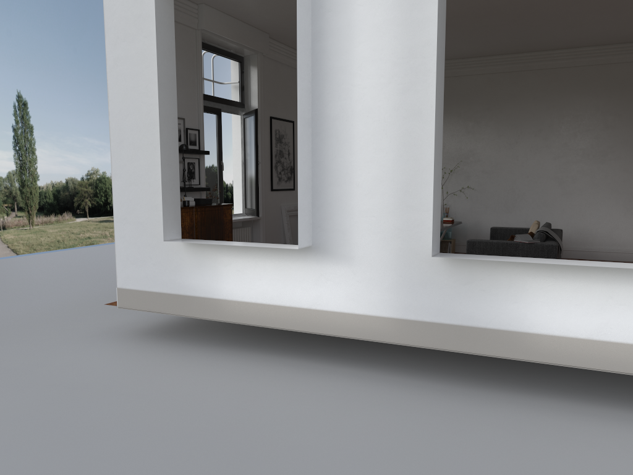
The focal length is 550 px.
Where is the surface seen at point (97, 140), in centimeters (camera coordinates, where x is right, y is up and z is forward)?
(-419, 208, 1051)

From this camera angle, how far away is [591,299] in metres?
4.44

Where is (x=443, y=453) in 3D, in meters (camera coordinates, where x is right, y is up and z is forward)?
(0.90, -1.45, 3.90)

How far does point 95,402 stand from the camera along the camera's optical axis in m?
4.80

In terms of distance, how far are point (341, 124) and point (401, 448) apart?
2.93m

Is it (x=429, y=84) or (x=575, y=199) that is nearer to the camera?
(x=429, y=84)

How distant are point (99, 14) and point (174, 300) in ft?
22.7

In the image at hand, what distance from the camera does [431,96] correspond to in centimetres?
481

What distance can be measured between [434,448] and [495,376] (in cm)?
171

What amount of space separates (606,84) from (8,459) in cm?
1084

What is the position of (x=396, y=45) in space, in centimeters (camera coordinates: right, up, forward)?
(71, 182, 489)

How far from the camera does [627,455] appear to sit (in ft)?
12.7

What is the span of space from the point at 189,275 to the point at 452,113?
7445 mm

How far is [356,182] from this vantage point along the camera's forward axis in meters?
5.20

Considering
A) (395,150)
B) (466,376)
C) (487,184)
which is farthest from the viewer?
(487,184)

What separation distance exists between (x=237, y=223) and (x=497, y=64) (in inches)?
239

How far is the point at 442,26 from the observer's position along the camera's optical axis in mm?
4601

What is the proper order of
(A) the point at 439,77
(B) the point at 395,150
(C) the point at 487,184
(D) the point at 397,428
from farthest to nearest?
1. (C) the point at 487,184
2. (B) the point at 395,150
3. (A) the point at 439,77
4. (D) the point at 397,428

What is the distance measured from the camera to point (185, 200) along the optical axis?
7.06 m

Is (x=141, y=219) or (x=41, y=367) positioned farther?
(x=141, y=219)

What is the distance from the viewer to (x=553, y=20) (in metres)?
8.53

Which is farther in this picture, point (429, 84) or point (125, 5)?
point (125, 5)

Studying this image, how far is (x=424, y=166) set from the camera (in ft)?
16.1
